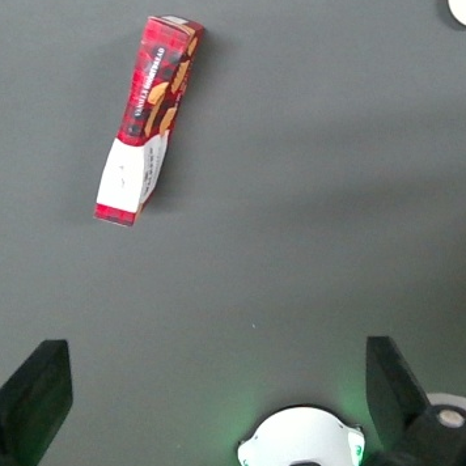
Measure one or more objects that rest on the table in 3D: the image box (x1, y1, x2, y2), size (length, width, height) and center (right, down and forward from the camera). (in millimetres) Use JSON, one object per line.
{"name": "red snack box", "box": [94, 16, 204, 226], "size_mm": [204, 49, 103], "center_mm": [-83, -121, 519]}

